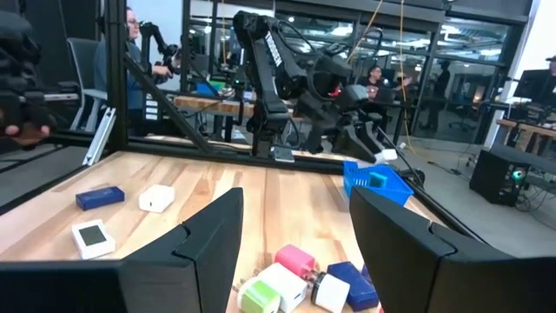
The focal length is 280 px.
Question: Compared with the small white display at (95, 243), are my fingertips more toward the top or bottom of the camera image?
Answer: top

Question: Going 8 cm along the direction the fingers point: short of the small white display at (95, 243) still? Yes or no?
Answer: yes

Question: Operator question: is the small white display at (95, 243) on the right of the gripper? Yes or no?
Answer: no

